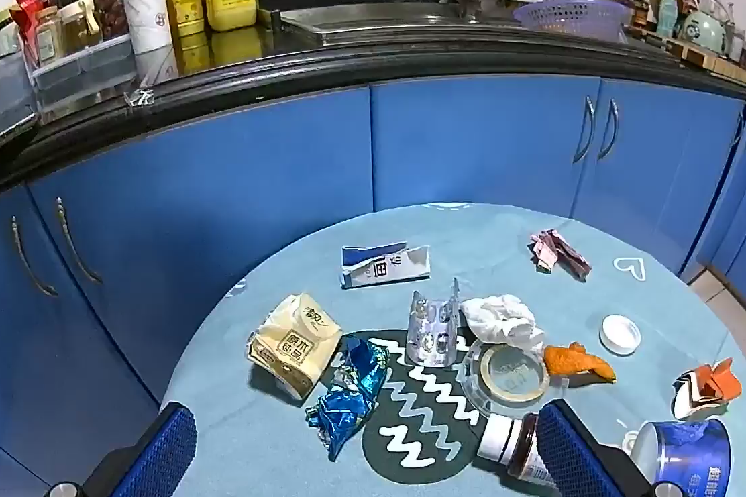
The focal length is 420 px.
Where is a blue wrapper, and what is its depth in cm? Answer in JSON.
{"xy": [341, 410], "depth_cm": 27.1}
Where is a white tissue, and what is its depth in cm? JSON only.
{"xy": [502, 319], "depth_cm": 30.6}
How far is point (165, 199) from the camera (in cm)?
38.5
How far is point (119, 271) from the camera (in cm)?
41.3
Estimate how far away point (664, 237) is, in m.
0.886
